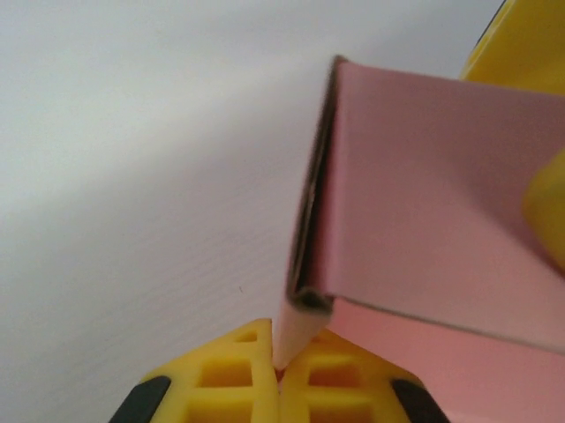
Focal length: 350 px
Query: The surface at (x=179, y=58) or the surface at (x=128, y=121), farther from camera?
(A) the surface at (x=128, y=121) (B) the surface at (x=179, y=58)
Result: B
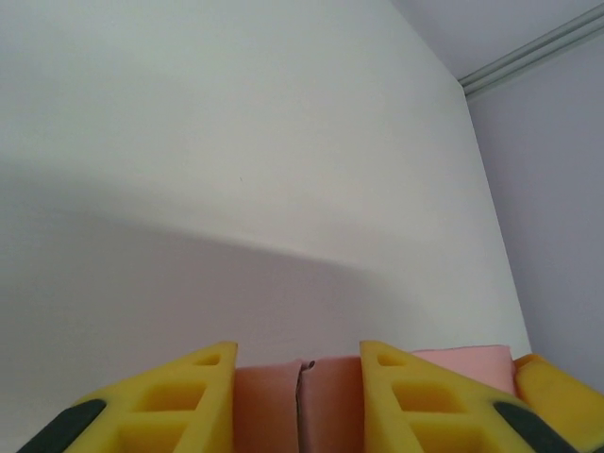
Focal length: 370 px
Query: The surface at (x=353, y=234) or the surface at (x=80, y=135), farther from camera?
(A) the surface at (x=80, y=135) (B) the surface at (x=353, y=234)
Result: B
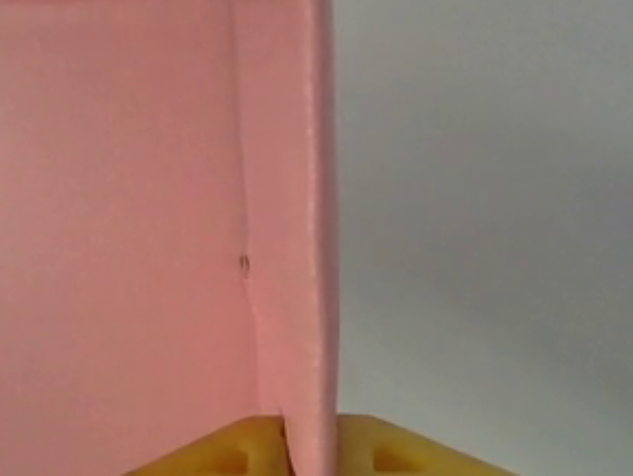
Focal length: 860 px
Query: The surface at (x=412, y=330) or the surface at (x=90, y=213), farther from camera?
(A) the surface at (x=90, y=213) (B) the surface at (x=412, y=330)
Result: B
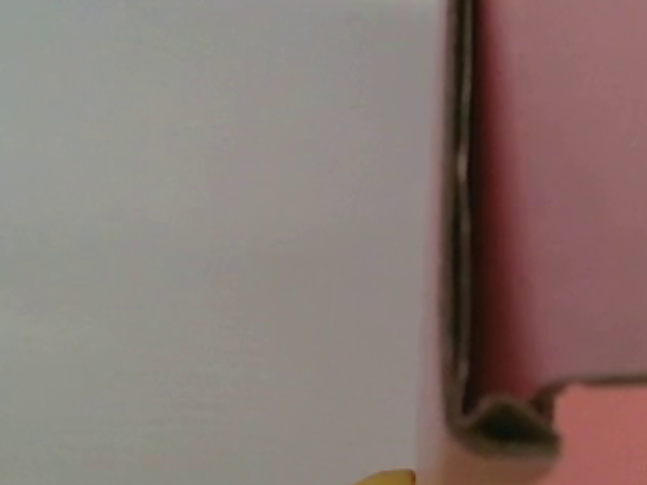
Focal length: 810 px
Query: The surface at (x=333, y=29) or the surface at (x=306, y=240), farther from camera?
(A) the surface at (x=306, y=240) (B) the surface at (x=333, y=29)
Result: B
